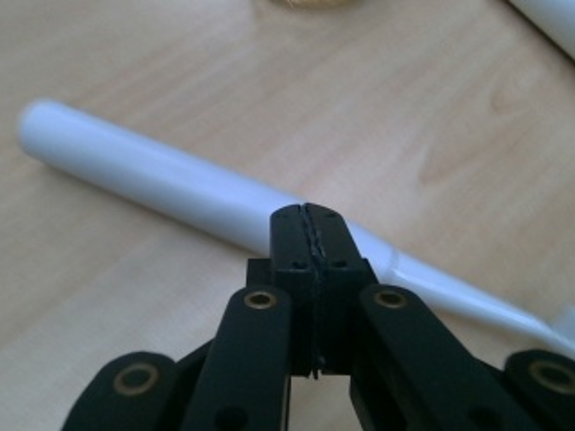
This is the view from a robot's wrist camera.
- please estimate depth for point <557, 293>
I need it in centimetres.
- About 15.3 centimetres.
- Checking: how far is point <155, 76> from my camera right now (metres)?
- Depth: 0.178 metres.
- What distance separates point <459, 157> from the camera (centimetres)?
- Roughly 17.3 centimetres.
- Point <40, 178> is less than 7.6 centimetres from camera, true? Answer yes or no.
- No
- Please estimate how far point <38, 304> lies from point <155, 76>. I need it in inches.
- About 4.3 inches.
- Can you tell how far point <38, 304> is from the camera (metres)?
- I'd estimate 0.136 metres.
